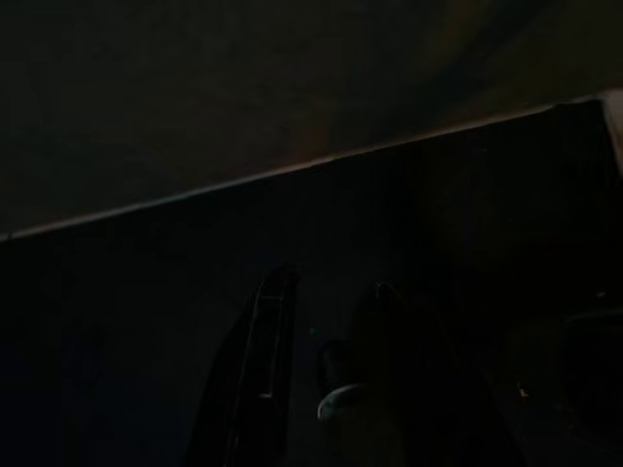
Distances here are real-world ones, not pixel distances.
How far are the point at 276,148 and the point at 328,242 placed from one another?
188mm

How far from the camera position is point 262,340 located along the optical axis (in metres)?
0.075

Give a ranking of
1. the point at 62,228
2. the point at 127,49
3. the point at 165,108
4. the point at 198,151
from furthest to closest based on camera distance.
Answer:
the point at 62,228 > the point at 198,151 > the point at 165,108 > the point at 127,49

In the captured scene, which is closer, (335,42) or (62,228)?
(335,42)

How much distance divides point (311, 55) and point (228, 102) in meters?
0.094

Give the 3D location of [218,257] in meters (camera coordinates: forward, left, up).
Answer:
(0.644, 0.155, -0.043)

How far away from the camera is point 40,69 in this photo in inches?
10.58

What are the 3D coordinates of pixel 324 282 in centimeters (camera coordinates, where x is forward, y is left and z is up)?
(64.0, -1.9, -8.4)

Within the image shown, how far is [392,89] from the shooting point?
42.4 centimetres

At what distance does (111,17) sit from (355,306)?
0.509 meters

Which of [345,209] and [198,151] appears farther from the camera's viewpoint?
[345,209]

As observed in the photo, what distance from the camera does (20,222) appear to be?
61.2 centimetres

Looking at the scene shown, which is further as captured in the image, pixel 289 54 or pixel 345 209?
pixel 345 209

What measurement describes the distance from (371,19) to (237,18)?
10.3cm

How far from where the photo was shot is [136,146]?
0.422 m

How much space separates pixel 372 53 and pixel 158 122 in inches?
8.30

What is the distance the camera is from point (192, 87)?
33.2 centimetres

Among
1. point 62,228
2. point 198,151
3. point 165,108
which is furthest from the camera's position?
point 62,228

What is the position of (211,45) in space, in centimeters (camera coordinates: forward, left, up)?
(28.6, 7.4, 13.6)

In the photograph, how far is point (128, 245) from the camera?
0.647 meters

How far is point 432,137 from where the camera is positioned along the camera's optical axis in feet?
2.182

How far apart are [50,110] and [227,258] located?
365mm

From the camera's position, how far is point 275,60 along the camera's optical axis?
0.322 m
